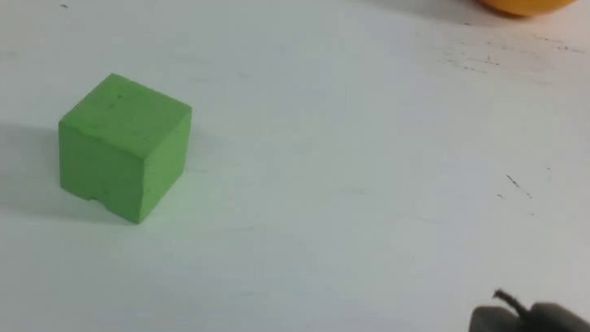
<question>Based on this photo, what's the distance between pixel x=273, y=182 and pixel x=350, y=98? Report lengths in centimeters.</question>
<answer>7.2 cm</answer>
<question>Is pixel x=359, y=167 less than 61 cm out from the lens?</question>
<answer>Yes</answer>
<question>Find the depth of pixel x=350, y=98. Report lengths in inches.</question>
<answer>I'd say 13.6 in.</answer>
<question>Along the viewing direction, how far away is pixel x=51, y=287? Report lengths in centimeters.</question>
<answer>Looks like 23.8 cm.</answer>
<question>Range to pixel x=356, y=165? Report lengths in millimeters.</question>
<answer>314 mm, roughly.</answer>
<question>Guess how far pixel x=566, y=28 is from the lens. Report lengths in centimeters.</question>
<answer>It's roughly 43.6 cm from the lens.</answer>
